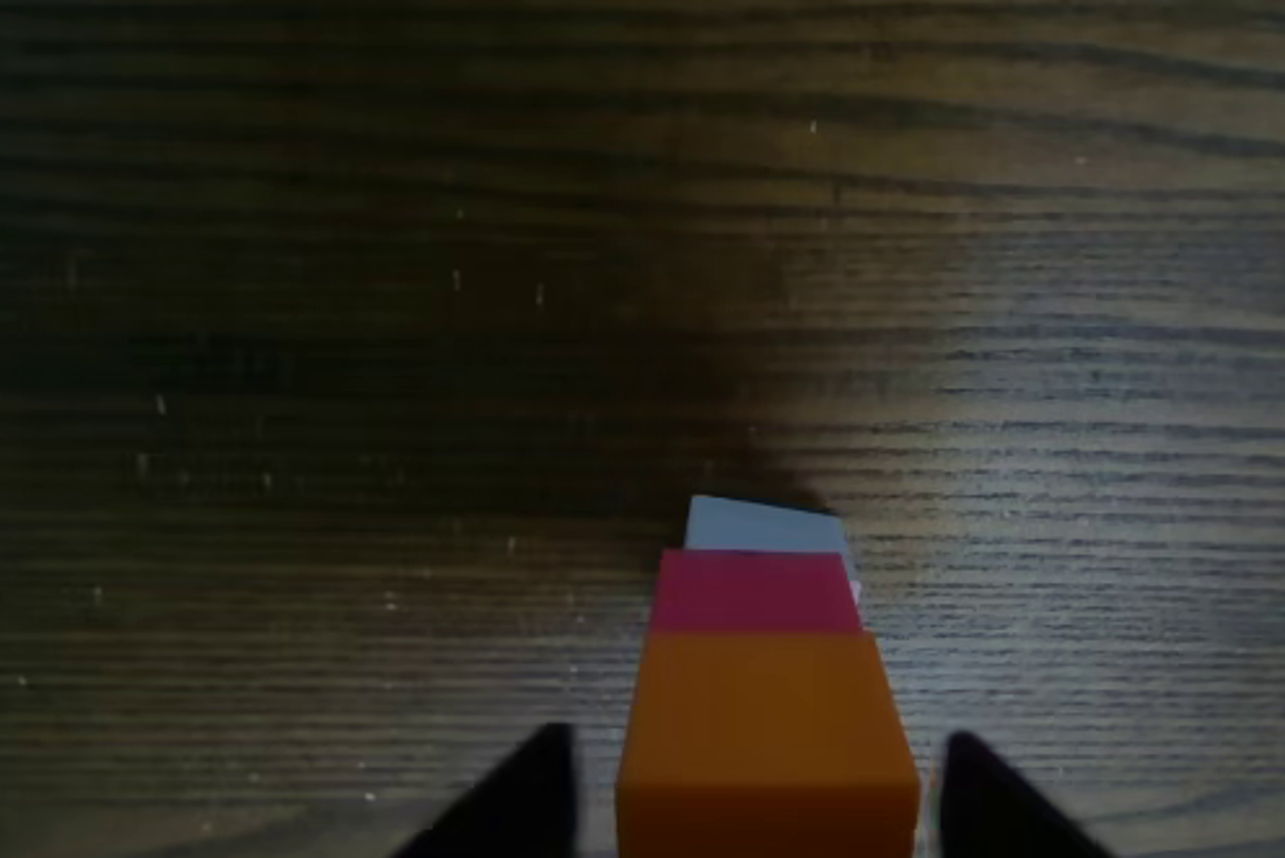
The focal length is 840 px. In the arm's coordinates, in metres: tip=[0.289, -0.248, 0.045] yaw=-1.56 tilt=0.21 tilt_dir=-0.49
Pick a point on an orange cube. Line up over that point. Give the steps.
Orange cube: at (768, 791)
Going straight down, the gripper lands at: (735, 586)
Offset right in the image ~ 0.000 m
Offset up in the image ~ 0.017 m (measured in the arm's xy plane; from this camera angle, the point appears below the landing spot)
Image right, in the arm's axes = (cos(yaw), sin(yaw)) = (cos(-1.56), sin(-1.56)) = (0.011, -1.000)
Image up, in the arm's axes = (-sin(yaw), cos(yaw)) = (1.000, 0.011)
Move = offset right * image right + offset up * image up = 0.000 * (0.011, -1.000) + 0.017 * (1.000, 0.011) = (0.017, 0.000) m
Goal = tip + move = (0.289, -0.248) + (0.017, 0.000) = (0.306, -0.248) m
Distance to move = sqrt(0.017**2 + 0.000**2) = 0.017 m
Lined up to begin with (within 0.02 m)? 0.017 < 0.02, so yes
